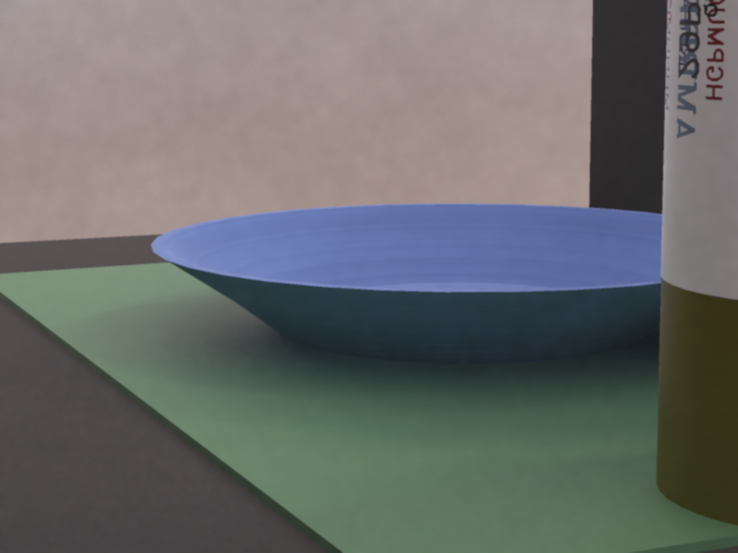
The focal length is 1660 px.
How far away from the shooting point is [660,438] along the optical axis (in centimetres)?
31.0

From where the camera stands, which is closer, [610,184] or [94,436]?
[94,436]

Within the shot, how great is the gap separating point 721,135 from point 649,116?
0.366m

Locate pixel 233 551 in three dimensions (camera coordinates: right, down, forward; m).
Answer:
(-0.023, 0.047, 0.284)

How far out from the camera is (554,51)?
96.4cm

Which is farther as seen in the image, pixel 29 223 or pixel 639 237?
pixel 29 223

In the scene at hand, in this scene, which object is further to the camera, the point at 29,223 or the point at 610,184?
the point at 29,223

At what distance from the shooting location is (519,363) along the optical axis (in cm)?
42.3

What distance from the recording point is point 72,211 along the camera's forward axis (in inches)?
34.43

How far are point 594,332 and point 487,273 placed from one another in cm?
11.1

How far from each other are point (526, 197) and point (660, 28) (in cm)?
34.4

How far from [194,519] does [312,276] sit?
21.3cm

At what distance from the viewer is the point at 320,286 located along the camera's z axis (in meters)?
0.393

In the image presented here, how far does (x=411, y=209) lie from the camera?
55.0cm

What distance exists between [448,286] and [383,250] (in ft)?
0.095

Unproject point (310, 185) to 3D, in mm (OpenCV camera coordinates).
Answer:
(-33, -50, 921)

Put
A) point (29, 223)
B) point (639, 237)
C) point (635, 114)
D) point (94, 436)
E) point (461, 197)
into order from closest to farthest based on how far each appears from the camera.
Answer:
1. point (94, 436)
2. point (639, 237)
3. point (635, 114)
4. point (29, 223)
5. point (461, 197)

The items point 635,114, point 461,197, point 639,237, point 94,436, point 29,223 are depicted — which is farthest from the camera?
point 461,197

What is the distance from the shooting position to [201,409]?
37.5cm

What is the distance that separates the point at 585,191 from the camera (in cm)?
98.5

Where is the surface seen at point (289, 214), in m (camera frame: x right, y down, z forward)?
(-0.026, -0.020, 0.533)

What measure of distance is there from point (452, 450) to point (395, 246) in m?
0.200

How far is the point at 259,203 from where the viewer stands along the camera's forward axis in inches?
35.89
